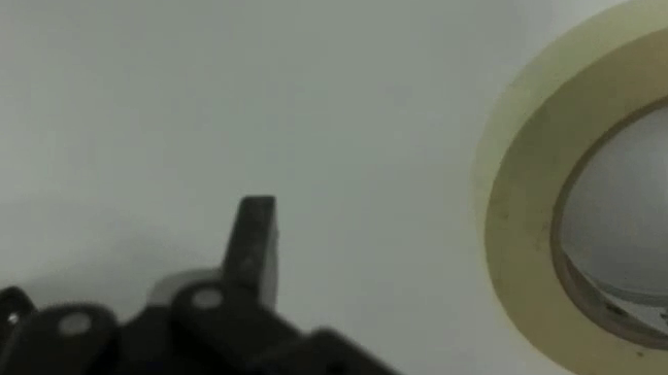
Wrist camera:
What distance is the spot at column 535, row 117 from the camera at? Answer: 183 mm
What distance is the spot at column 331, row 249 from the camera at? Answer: 237 mm
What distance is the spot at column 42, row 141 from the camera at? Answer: 223 mm
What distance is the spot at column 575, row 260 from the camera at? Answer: 234 mm
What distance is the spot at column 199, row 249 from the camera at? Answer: 240 mm
